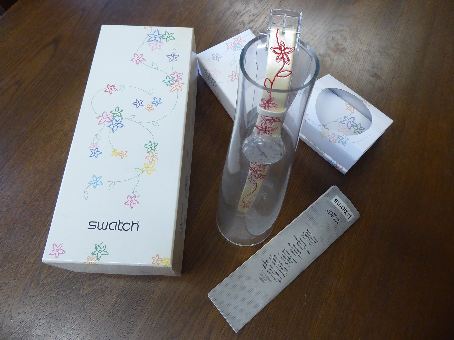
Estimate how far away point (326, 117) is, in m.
0.472
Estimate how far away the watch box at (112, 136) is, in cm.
37.6
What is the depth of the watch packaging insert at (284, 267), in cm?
35.4
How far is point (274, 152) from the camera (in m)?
0.249
